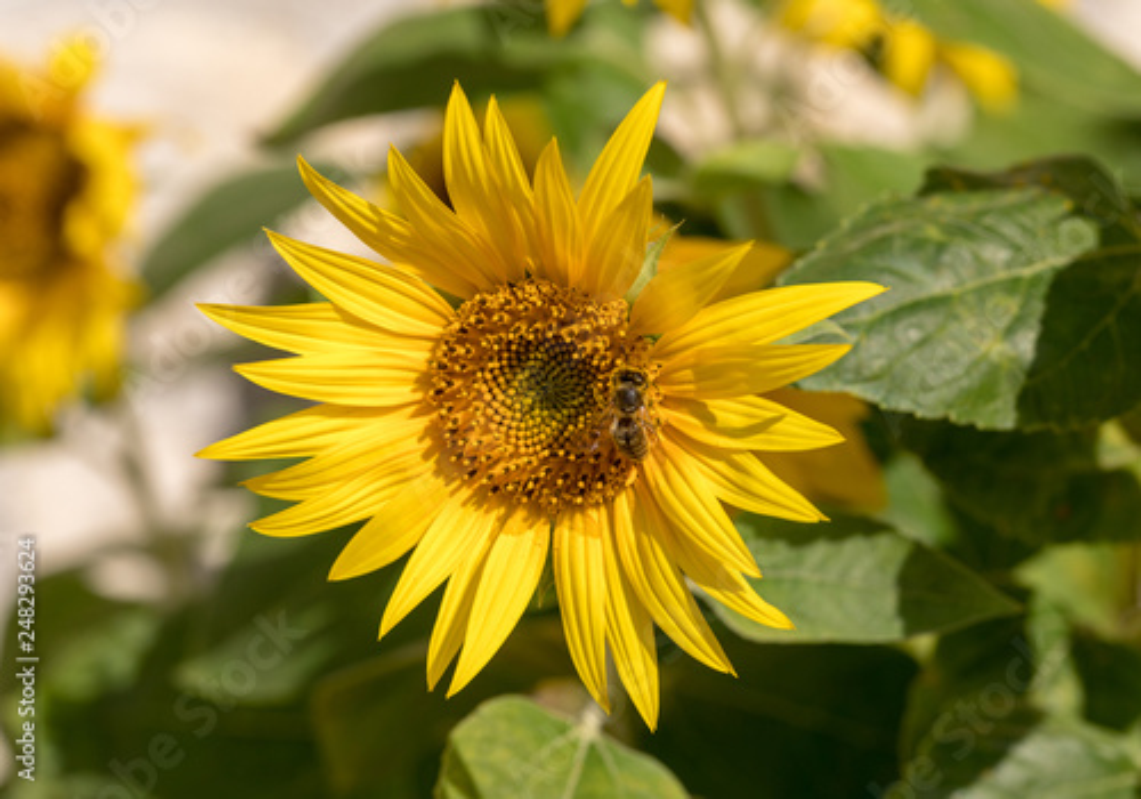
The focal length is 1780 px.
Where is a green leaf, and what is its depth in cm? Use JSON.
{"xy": [948, 300], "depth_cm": 27.6}
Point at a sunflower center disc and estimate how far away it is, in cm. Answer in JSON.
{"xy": [535, 393], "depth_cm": 28.4}
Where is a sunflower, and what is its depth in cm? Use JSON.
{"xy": [535, 405], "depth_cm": 28.4}
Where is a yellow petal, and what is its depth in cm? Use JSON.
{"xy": [309, 329], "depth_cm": 27.0}
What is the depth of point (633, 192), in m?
0.24
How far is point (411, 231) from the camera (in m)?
0.27
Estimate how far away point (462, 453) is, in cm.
27.9
